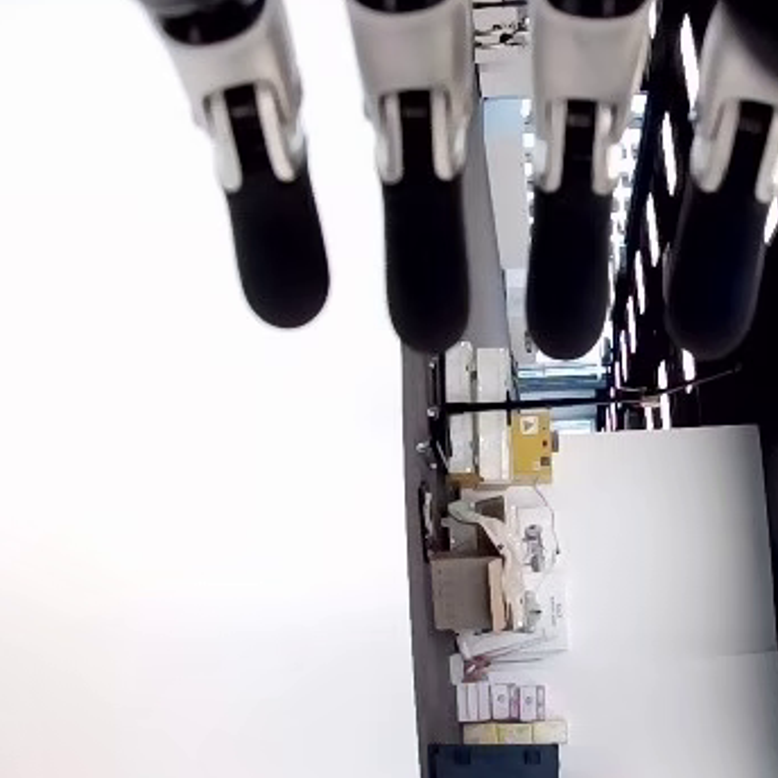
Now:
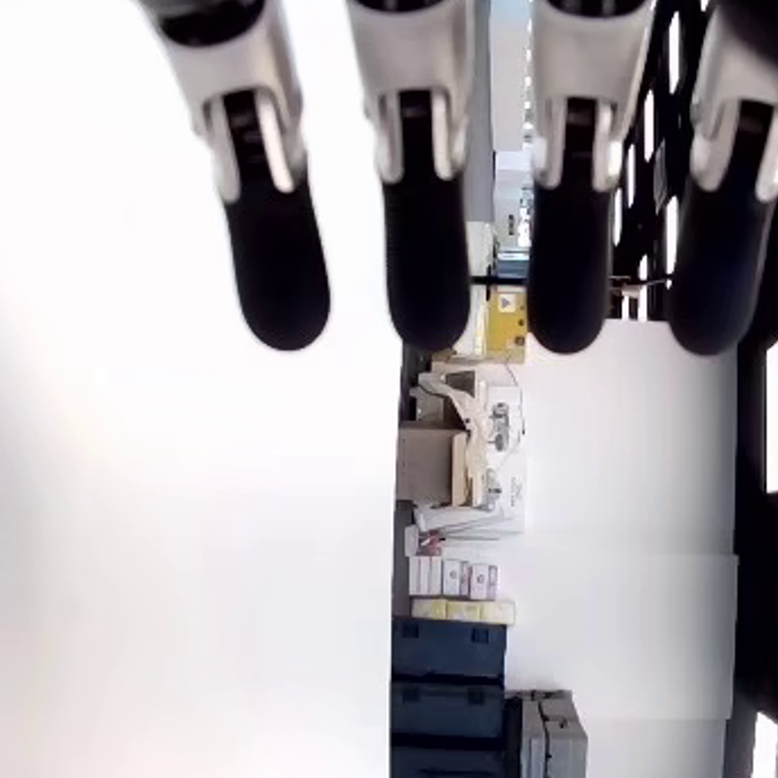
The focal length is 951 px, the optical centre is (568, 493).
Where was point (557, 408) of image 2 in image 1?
[591, 525]
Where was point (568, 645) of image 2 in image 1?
[623, 757]
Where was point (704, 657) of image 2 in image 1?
[758, 754]
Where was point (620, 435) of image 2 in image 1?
[654, 546]
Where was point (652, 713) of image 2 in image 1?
out of view
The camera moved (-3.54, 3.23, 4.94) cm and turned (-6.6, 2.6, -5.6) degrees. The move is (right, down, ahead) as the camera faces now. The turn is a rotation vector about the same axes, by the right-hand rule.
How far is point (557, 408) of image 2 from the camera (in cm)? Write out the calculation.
Match in image 1: (591, 525)
Lens distortion: small
Without the rotation = (591, 525) rotated by (6.6, -2.6, 5.6) degrees = (550, 415)
Shift in x = 550 - 557 = -7 px, too small to triangulate
Depth ~ 409.3 cm
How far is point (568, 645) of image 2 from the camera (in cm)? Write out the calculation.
Match in image 1: (623, 757)
Lens distortion: too large to triangulate
Depth ~ 407.2 cm
